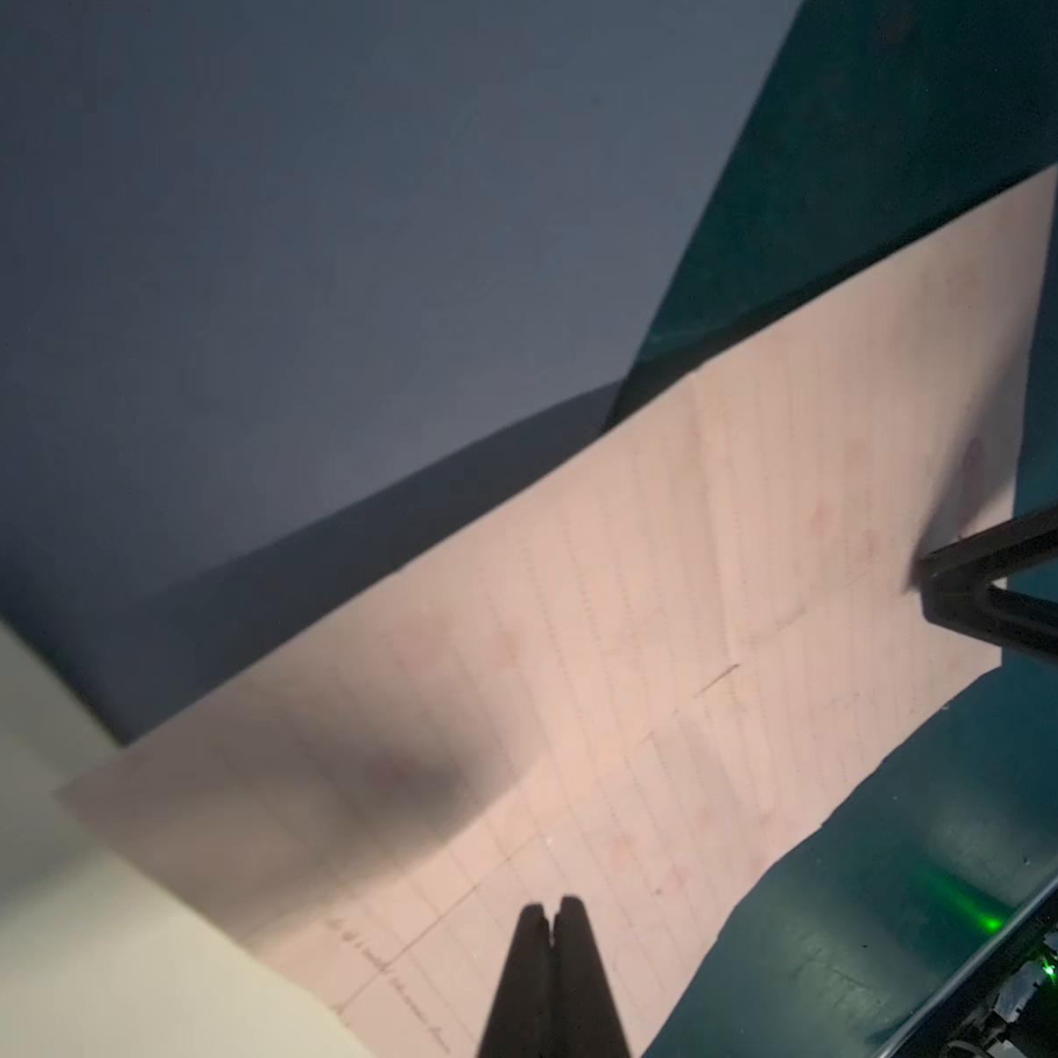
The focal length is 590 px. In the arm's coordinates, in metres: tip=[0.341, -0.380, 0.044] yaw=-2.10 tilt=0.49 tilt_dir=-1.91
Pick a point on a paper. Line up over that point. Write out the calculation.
Paper: pixel (606, 699)
Where the gripper would land: (493, 804)
Offset right in the image ≈ 0.024 m
Offset up in the image ≈ 0.016 m
Image right, in the arm's axes = (cos(yaw), sin(yaw)) = (cos(-2.10), sin(-2.10)) = (-0.505, -0.863)
Image up, in the arm's axes = (-sin(yaw), cos(yaw)) = (0.863, -0.505)
Move = offset right × image right + offset up × image up = 0.024 × (-0.505, -0.863) + 0.016 × (0.863, -0.505) = (0.002, -0.029) m
Goal = tip + move = (0.341, -0.380) + (0.002, -0.029) = (0.343, -0.409) m
Distance to move = √(0.002² + (-0.029)²) = 0.029 m
Lined up to begin with (within 0.02 m)? 0.029 ≥ 0.02, so no
